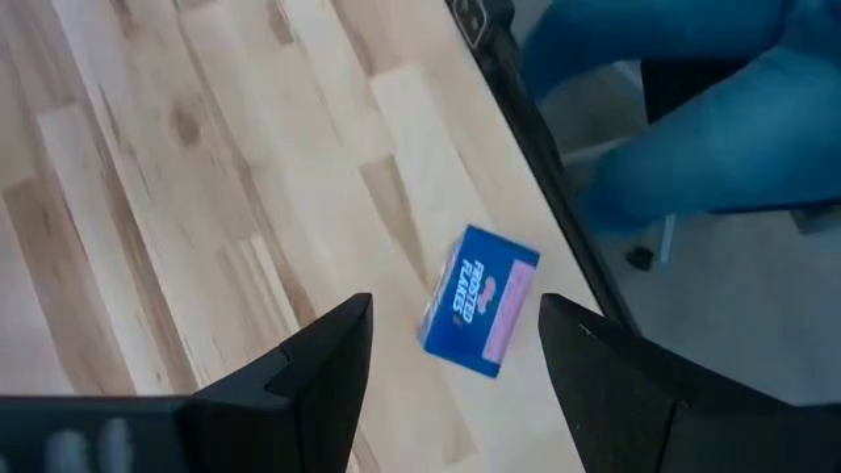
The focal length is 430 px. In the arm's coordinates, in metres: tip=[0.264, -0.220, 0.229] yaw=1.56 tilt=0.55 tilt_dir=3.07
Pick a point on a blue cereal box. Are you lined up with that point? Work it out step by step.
Blue cereal box: at (480, 300)
Spot straight below the gripper: (435, 320)
Error right in the picture ≈ 0.024 m
Error up in the picture ≈ 0.011 m
Picture right, in the arm's axes = (cos(yaw), sin(yaw)) = (cos(1.56), sin(1.56)) = (0.011, 1.000)
Picture up, in the arm's axes = (-sin(yaw), cos(yaw)) = (-1.000, 0.011)
Move = error right · picture right + error up · picture up = 0.024 · (0.011, 1.000) + 0.011 · (-1.000, 0.011) = (-0.011, 0.024) m
Target = tip + move = (0.264, -0.220) + (-0.011, 0.024) = (0.253, -0.196) m
Length of the move = √((-0.011)² + 0.024²) = 0.026 m
Lined up (within 0.02 m)? 0.026 ≥ 0.02, so no
